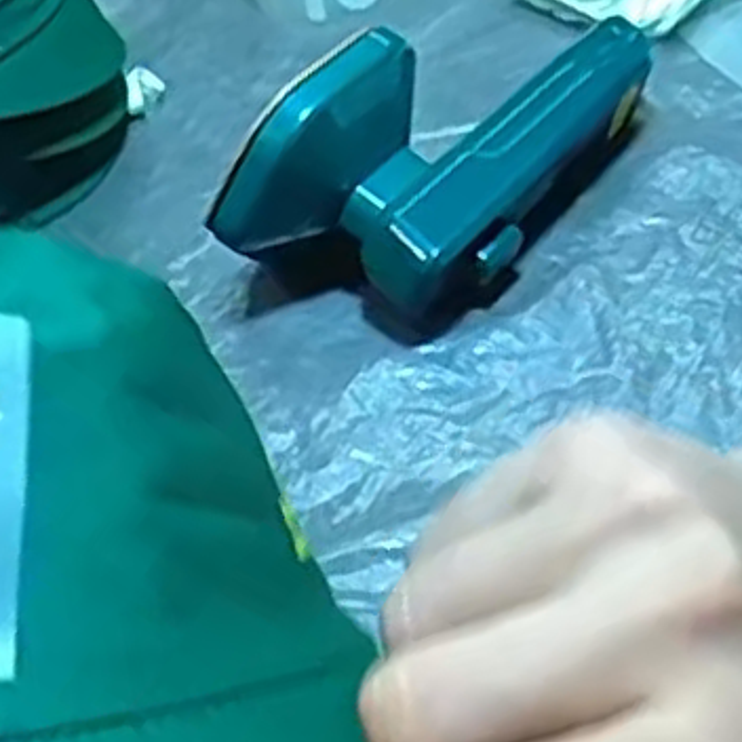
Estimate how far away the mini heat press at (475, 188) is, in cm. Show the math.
Edge pixels: (629, 23), (386, 315)
Real size ≈ 14.4 cm
Apparent size = sqrt((629 - 386)^2 + (315 - 23)^2) = 380 px
Focal length ≈ 1250 px
Distance from the camera = focal length * real size / apparent size = 1250 * 14.4 / 380 = 47.4 cm
